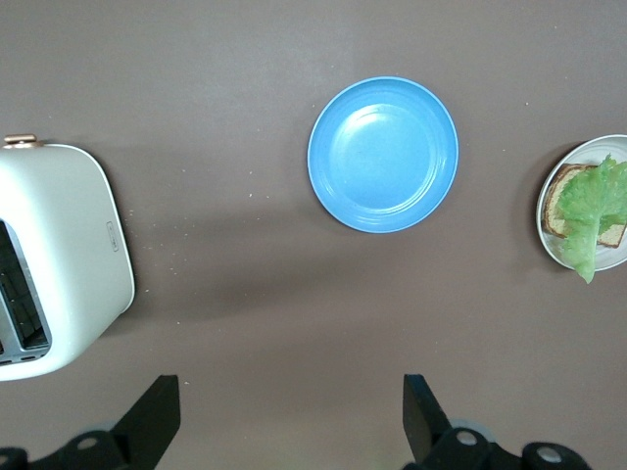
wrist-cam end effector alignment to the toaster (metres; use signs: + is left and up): (0.23, 0.01)
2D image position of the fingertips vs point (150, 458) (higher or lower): higher
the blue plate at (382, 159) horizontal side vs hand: right
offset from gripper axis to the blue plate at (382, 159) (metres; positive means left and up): (-0.10, 0.14)
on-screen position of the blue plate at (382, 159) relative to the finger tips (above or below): above
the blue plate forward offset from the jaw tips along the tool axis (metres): 0.35
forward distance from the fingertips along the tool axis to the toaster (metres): 0.20
